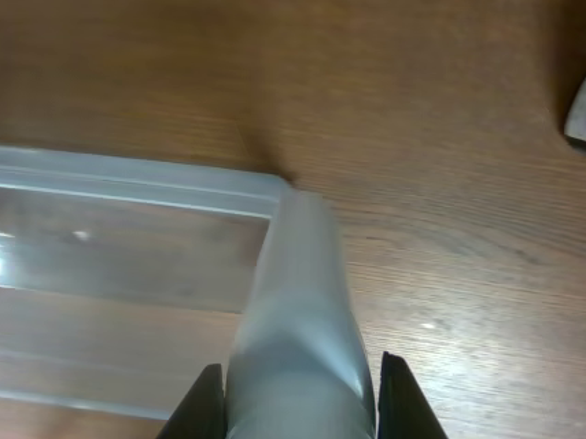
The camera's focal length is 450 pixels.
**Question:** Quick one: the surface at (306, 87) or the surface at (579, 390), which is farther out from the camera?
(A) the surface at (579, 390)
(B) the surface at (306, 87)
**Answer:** (A)

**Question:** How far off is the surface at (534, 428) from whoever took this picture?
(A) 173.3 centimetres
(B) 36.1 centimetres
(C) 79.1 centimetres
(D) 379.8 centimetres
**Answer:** (B)

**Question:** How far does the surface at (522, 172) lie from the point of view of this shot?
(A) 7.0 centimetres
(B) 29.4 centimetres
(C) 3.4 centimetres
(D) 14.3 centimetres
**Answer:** (B)

